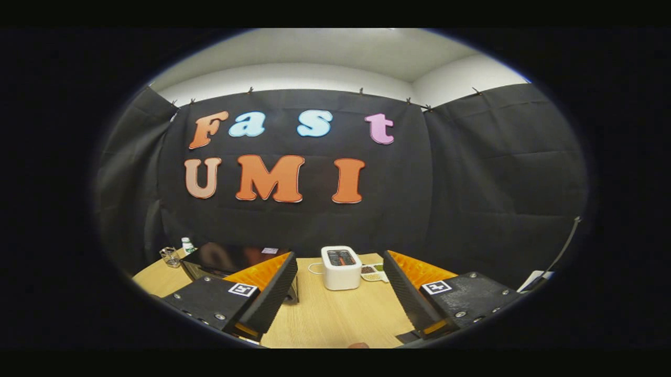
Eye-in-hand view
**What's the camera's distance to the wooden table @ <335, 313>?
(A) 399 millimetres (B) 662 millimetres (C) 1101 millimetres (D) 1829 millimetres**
A

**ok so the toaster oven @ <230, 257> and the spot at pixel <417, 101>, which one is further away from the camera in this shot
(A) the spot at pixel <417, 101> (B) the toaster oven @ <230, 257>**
A

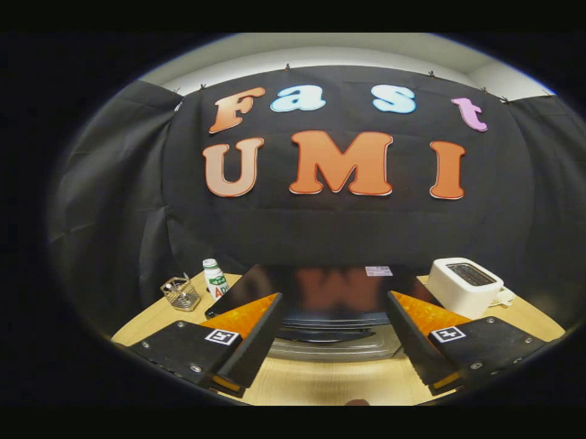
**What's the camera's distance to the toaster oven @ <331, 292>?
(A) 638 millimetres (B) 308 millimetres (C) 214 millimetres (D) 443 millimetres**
B

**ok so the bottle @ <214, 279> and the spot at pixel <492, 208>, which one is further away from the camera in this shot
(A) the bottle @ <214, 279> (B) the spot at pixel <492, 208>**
B

